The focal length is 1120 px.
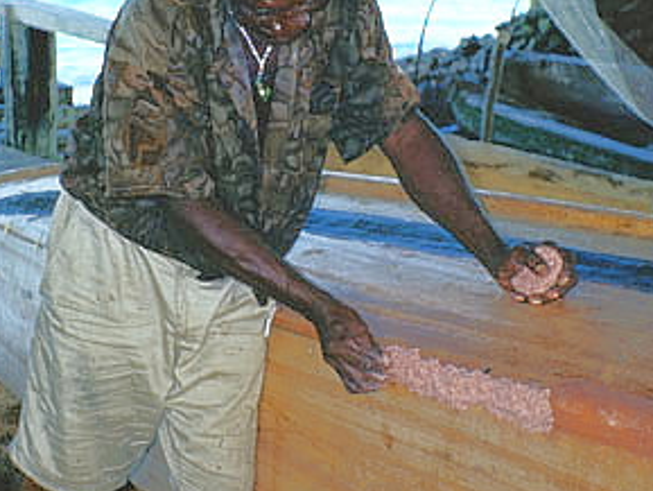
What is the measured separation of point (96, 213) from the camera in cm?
217

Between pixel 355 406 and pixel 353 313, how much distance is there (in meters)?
0.36

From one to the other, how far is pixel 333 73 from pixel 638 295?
0.91 metres

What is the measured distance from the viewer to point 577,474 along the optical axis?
6.67ft

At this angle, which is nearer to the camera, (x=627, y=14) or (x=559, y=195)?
(x=559, y=195)

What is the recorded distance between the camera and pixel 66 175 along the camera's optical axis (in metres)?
2.21

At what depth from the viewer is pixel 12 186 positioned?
143 inches

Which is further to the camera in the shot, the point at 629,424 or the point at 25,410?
the point at 25,410

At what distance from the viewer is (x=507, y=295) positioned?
2566 mm

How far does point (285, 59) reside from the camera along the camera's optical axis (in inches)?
80.6

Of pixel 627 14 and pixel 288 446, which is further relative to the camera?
pixel 627 14

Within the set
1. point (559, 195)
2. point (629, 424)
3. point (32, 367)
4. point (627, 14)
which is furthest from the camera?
point (627, 14)

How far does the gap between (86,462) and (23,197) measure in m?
1.39

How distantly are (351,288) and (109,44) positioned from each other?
92cm

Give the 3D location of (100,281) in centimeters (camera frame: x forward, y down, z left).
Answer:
(220, 7, 44)

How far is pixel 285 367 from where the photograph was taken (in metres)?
2.42

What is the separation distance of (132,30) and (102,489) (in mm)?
960

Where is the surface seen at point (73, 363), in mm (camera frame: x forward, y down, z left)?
(2228, 232, 501)

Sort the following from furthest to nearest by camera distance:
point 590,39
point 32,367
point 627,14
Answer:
point 627,14 → point 590,39 → point 32,367

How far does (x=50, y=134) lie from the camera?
6.53 m

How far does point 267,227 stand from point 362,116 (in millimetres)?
310

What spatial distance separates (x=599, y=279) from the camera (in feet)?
8.76

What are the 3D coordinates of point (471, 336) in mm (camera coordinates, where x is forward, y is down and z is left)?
(2319, 184, -295)
